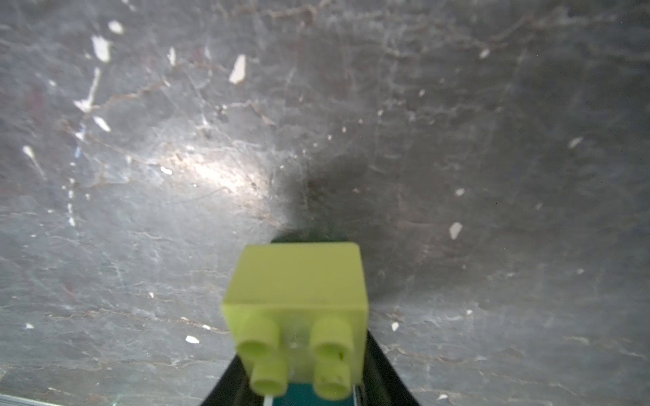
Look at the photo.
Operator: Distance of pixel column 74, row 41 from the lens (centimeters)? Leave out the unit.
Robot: 6.0
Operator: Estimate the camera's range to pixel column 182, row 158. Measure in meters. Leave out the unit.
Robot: 0.075
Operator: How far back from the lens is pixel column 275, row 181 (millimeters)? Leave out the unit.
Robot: 77
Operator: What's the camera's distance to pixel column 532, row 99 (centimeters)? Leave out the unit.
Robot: 6.1
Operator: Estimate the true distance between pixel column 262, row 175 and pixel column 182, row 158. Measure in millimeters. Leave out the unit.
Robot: 27
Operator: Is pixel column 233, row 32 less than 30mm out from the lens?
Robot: nope
